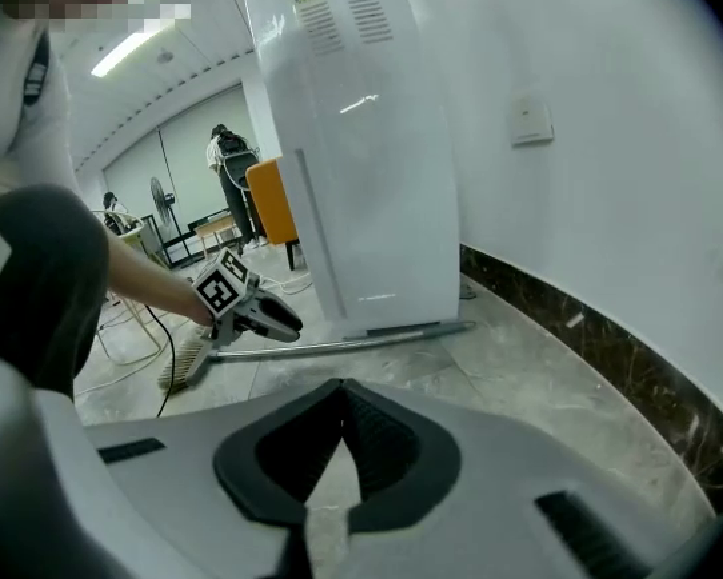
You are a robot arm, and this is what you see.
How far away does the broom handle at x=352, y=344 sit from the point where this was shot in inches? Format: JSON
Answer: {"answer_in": 17.2}
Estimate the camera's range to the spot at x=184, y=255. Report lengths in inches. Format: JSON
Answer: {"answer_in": 108.2}
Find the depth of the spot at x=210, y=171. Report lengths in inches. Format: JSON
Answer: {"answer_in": 94.4}
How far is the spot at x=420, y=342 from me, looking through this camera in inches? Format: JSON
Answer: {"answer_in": 16.1}
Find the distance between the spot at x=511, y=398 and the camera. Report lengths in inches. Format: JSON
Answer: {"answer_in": 10.4}
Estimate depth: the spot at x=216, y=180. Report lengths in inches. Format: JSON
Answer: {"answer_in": 97.8}
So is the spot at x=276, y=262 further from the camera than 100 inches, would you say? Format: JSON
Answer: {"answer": false}
